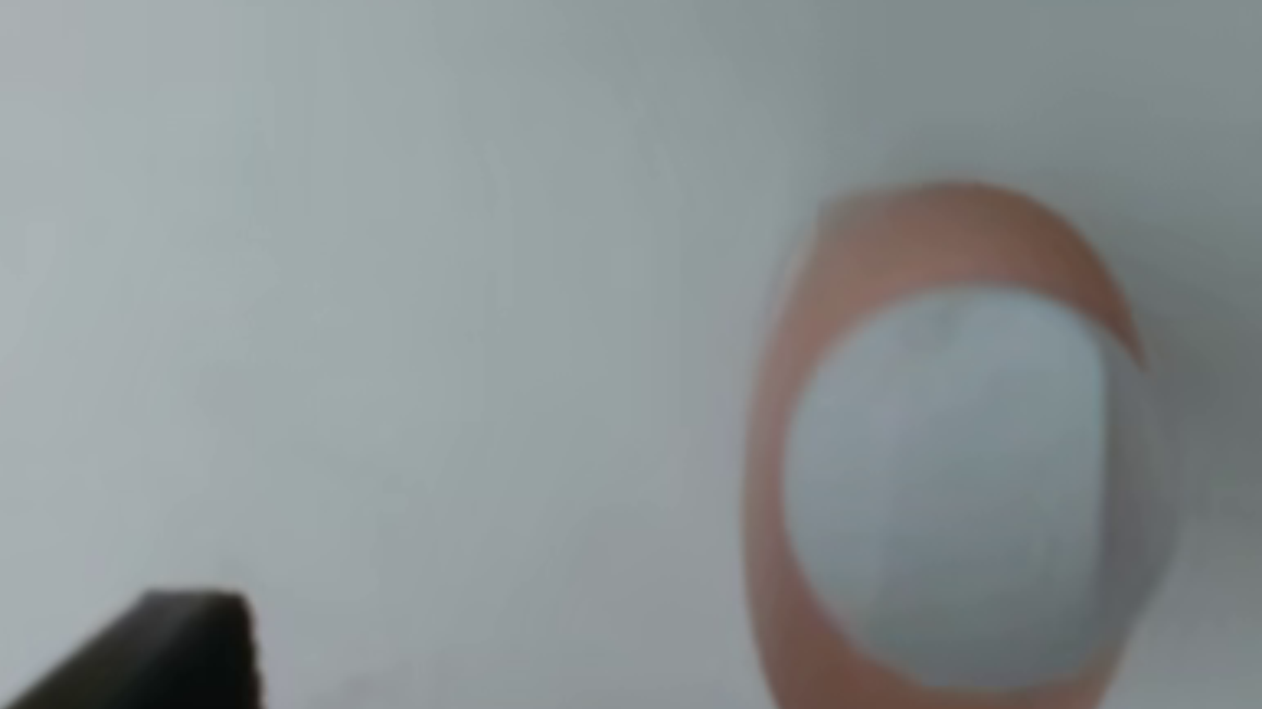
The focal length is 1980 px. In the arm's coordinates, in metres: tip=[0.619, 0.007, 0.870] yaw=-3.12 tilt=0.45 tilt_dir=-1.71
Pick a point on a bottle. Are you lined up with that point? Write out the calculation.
Bottle: pixel (953, 511)
Spot straight below the gripper: (804, 570)
Error right in the image ≈ 0.012 m
Error up in the image ≈ 0.005 m
Image right, in the arm's axes = (cos(yaw), sin(yaw)) = (cos(-3.12), sin(-3.12)) = (-1.000, -0.022)
Image up, in the arm's axes = (-sin(yaw), cos(yaw)) = (0.022, -1.000)
Move = error right × image right + error up × image up = 0.012 × (-1.000, -0.022) + 0.005 × (0.022, -1.000) = (-0.012, -0.005) m
Goal = tip + move = (0.619, 0.007) + (-0.012, -0.005) = (0.607, 0.002) m
Length of the move = √((-0.012)² + (-0.005)²) = 0.013 m
Lined up (within 0.02 m)? 0.013 < 0.02, so yes
